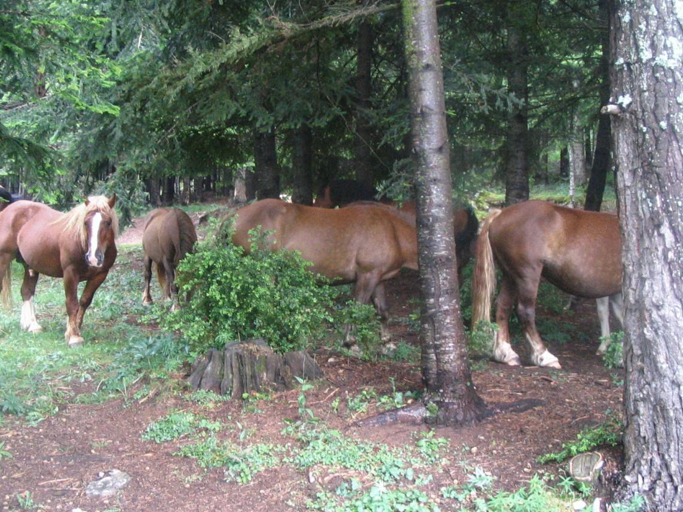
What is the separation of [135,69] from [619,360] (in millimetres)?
6186

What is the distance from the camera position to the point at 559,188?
2752cm

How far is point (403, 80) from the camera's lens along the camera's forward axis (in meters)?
11.1

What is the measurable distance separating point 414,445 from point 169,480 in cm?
176

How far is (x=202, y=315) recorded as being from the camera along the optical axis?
674 cm

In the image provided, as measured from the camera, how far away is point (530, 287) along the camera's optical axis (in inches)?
318

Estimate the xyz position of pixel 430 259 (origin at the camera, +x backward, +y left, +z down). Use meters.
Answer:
(-5.55, -0.68, 0.03)

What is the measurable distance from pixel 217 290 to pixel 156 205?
83.4ft

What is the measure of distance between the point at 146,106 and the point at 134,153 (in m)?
0.87

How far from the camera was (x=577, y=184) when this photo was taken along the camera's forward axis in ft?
81.5

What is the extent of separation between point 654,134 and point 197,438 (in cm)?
384

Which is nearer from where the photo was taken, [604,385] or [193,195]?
[604,385]

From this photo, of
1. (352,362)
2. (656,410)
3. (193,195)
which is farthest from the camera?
(193,195)

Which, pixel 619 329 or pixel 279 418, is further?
pixel 619 329

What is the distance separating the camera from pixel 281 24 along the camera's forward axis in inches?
246

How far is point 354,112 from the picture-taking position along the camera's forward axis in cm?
1043

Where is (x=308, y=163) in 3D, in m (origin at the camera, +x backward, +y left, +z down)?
(-12.33, 0.58, -1.57)

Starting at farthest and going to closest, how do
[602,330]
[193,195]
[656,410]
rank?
[193,195] > [602,330] > [656,410]

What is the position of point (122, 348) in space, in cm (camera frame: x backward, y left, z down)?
(-832, 256, 109)

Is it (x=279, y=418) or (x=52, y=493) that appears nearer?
(x=52, y=493)

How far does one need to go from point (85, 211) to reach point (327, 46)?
11.4 ft

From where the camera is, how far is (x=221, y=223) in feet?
25.1

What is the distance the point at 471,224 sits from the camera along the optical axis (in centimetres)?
1006
